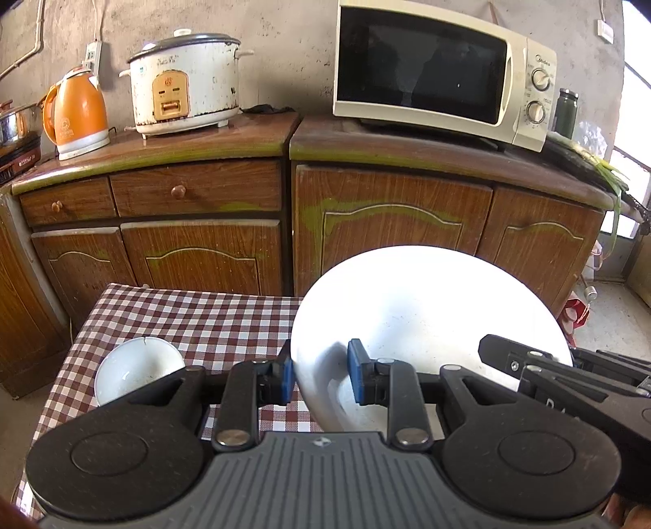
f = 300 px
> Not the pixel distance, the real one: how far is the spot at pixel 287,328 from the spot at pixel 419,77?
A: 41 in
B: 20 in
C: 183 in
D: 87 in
B
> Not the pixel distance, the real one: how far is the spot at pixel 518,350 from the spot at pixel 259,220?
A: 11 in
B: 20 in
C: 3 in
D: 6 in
B
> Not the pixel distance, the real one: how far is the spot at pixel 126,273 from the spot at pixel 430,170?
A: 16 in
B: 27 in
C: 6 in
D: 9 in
B
